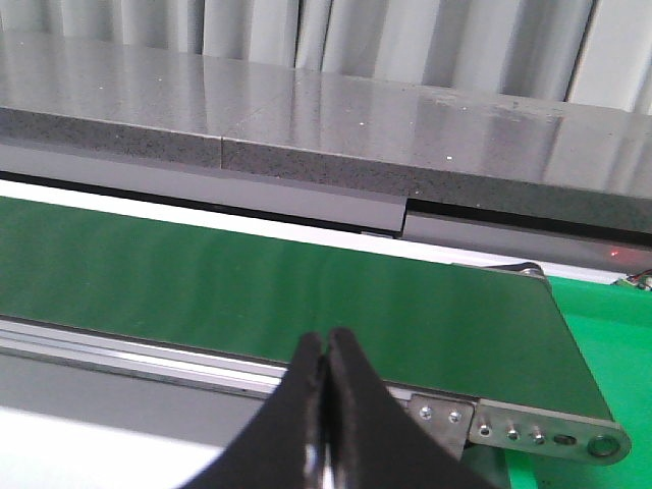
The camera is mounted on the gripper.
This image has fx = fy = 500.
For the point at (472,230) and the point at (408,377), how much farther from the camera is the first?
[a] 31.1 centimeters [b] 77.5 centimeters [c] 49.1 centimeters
a
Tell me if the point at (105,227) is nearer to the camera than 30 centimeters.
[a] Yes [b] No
b
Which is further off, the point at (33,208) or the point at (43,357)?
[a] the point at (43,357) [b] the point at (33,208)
b
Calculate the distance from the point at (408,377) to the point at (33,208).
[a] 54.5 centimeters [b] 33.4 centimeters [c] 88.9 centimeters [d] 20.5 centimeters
b
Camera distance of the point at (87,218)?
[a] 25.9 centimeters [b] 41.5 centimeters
b
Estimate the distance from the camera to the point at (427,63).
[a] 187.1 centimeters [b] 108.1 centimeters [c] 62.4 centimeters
b
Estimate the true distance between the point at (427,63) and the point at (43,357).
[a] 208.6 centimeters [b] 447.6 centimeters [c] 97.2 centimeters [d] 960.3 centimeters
c
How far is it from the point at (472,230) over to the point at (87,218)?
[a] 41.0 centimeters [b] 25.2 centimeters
a
